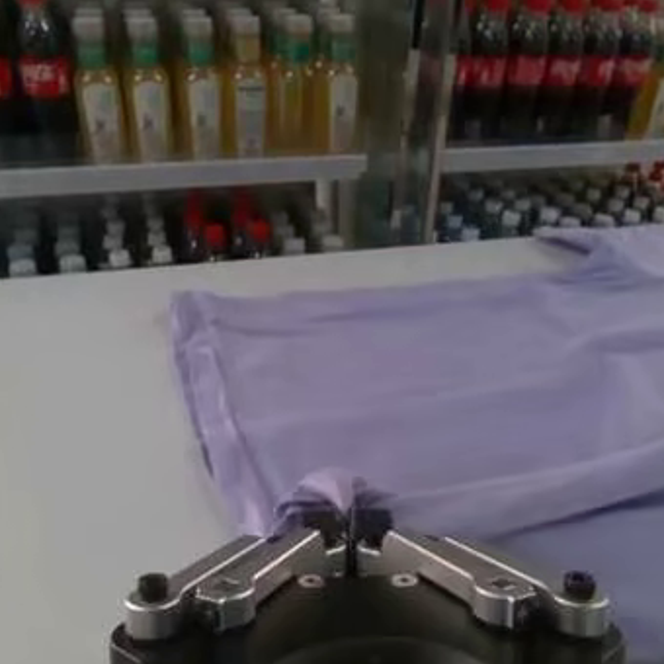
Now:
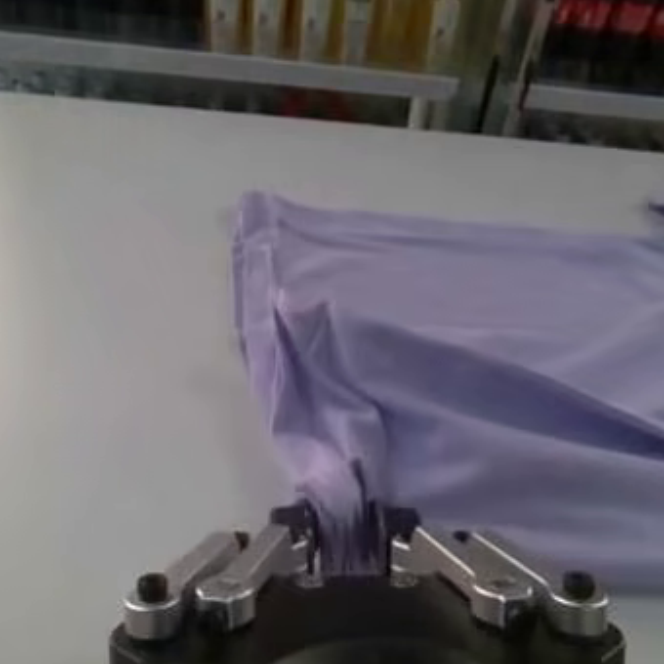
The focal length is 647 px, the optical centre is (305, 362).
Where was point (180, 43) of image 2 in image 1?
[60, 161]
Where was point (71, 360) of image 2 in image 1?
out of view
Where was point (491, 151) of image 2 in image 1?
[450, 266]
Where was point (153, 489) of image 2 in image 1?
out of view
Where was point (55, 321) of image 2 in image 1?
out of view
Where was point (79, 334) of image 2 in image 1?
out of view
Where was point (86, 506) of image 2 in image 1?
out of view
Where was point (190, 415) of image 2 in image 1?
out of view
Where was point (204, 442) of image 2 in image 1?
out of view
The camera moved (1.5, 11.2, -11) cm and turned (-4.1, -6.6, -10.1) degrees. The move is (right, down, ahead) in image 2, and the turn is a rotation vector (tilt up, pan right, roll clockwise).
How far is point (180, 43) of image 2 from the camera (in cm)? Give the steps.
Same point in image 1: (60, 161)
Lens distortion: small
Corrected for the turn = (60, 161) rotated by (4.1, 6.6, 10.1) degrees = (179, 83)
Shift in y = 83 − 43 = 40 px
Pixels from centre = 83 − 362 = -279 px
Depth = (focal length × move down − pixels from centre × move ahead) / shift = (647 × 11.2 − (-279) × (-11)) / 40 = (7246.4 − 3069) / 40 = 4177.4 / 40 = 104.4 cm
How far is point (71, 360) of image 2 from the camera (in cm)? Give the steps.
Same point in image 1: out of view, so can't triangulate
Estimated depth ≈ 30.3 cm
